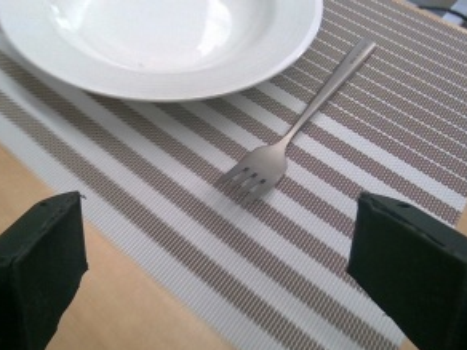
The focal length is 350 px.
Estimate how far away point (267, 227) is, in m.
0.19
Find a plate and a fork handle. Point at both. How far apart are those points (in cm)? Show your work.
Plate: pixel (133, 50), depth ≈ 23.7 cm
Fork handle: pixel (352, 59), depth ≈ 24.2 cm
Offset in the image plane ≈ 15.3 cm
Depth offset = 24.2 - 23.7 = 0.5 cm
Total distance = √(offset in the image plane² + depth offset²) = √(15.3² + 0.5²) = 15.3 cm
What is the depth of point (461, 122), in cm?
22.9
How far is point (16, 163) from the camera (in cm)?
19.9
